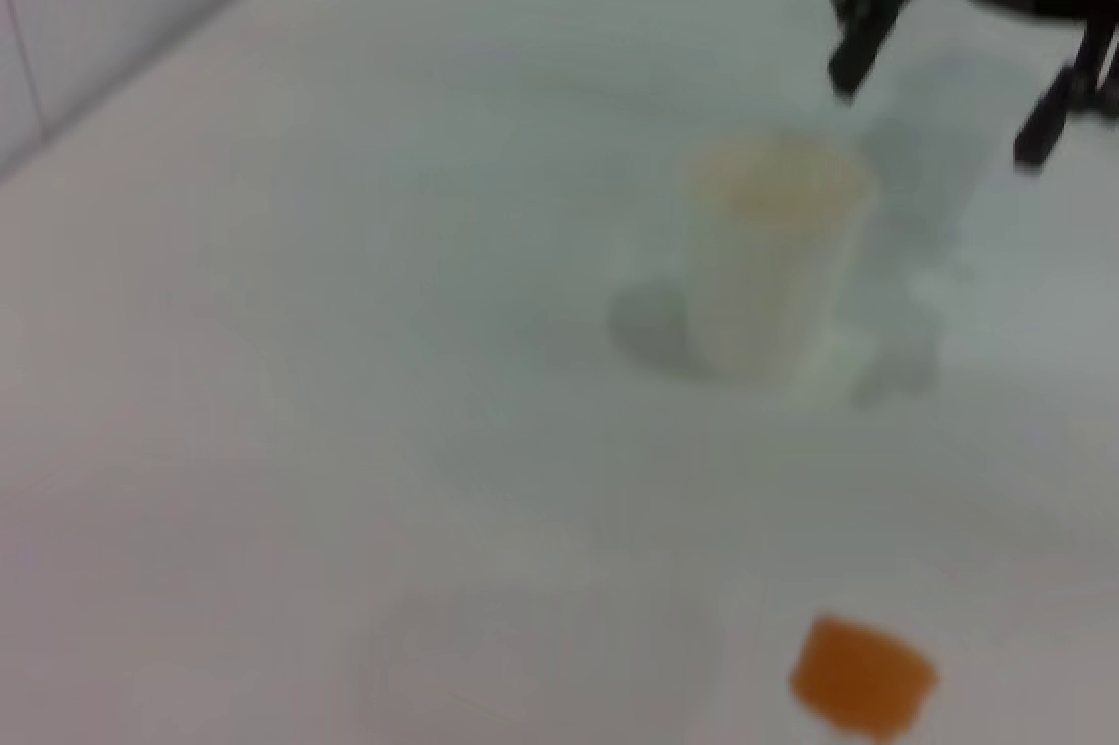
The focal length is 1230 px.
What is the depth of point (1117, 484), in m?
0.433
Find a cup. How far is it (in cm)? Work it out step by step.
Pixel: (772, 260)
Edges: (774, 382), (785, 130)
Apparent span = sqrt((785 - 774)^2 + (382 - 130)^2) = 252 px
True span: about 9.4 cm
Distance from the camera = focal length * true span / apparent span = 1230 * 9.4 / 252 = 45.9 cm
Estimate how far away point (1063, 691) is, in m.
0.360
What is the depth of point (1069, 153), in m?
0.628
